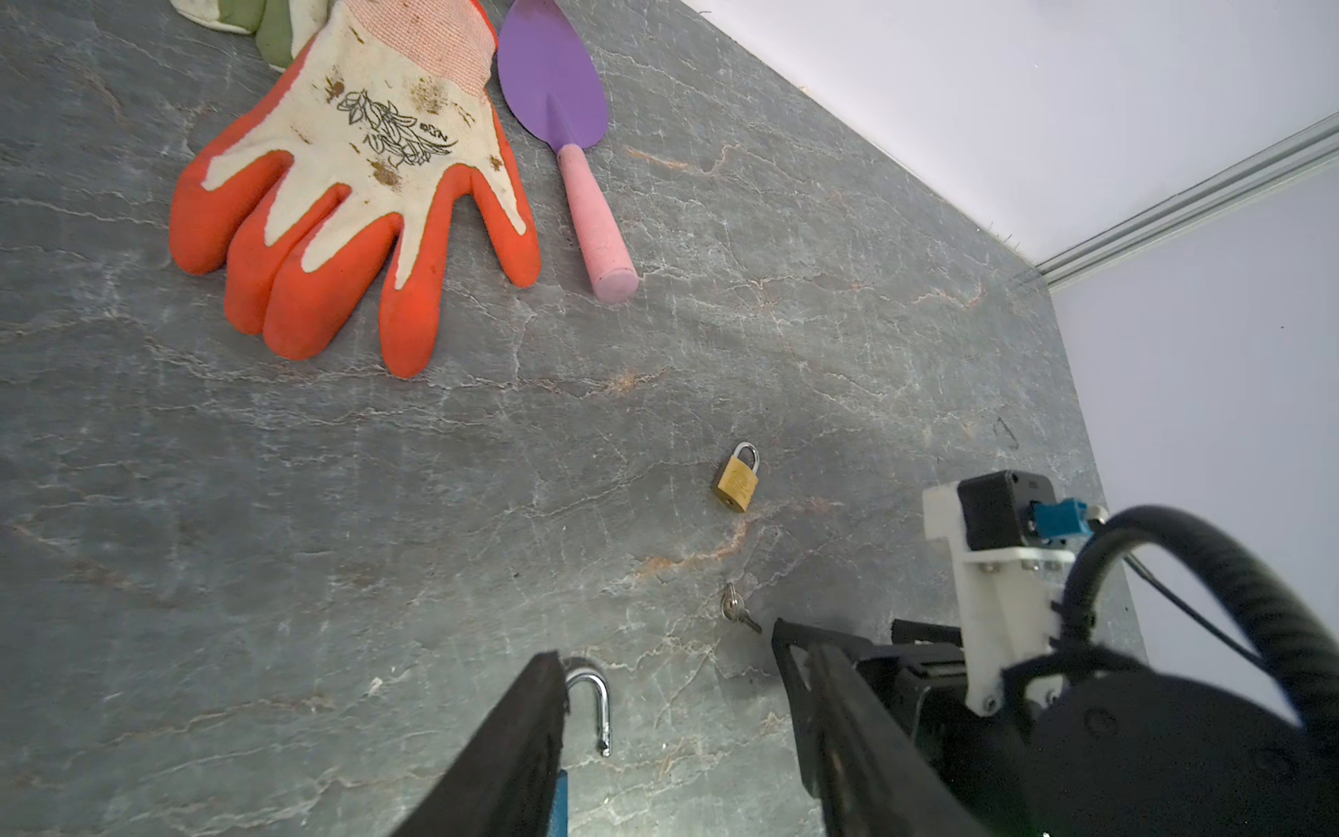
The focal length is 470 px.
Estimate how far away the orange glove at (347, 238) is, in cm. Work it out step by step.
Real span ≈ 16.3 cm
Edge pixels: (264, 332), (484, 86)
Apparent span = sqrt((484 - 264)^2 + (332 - 86)^2) = 330 px
Depth = focal length * real span / apparent span = 470 * 16.3 / 330 = 23.2 cm
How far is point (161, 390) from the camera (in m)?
0.176
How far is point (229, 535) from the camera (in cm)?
17.5
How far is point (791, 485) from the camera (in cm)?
32.9
